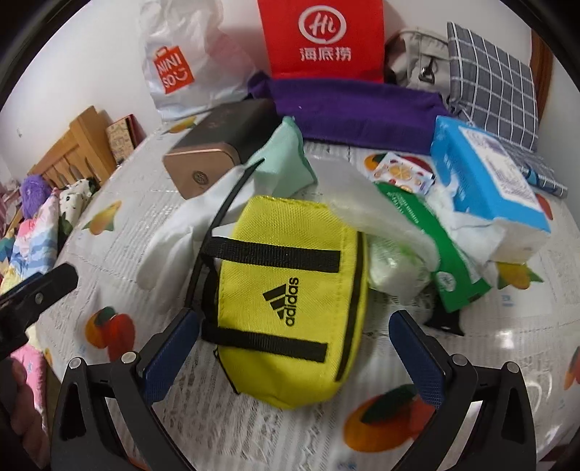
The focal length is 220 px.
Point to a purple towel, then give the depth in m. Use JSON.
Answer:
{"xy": [355, 109], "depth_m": 0.308}

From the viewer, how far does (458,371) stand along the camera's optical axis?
0.053 meters

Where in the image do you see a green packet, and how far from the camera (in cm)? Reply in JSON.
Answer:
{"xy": [446, 261], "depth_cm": 12.9}

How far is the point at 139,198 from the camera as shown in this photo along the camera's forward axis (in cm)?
23.7

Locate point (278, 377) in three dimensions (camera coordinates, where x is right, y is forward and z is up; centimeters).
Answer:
(-0.8, 10.0, -6.7)

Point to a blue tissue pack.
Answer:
(489, 181)

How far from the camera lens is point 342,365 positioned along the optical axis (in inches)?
3.85

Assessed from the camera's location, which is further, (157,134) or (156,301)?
(157,134)

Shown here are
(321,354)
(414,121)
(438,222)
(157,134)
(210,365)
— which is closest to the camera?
(321,354)

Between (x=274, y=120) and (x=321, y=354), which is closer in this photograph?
(x=321, y=354)

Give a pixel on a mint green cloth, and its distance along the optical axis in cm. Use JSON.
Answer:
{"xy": [286, 159], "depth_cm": 17.1}

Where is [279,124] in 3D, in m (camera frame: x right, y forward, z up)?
(-0.018, 0.241, 0.147)

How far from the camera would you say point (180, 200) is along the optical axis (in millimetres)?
221

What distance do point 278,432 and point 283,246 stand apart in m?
0.111

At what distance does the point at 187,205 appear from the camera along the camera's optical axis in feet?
0.558

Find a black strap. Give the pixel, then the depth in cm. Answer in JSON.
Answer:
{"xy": [224, 206], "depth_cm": 14.6}

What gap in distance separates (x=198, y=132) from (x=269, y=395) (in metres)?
0.223

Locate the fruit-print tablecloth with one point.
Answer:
[508, 344]

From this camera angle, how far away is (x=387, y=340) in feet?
0.406

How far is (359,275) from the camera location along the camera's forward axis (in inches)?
4.09

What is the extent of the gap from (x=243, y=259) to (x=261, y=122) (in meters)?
0.160

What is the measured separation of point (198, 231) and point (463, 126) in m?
0.280

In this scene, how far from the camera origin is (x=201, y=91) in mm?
325
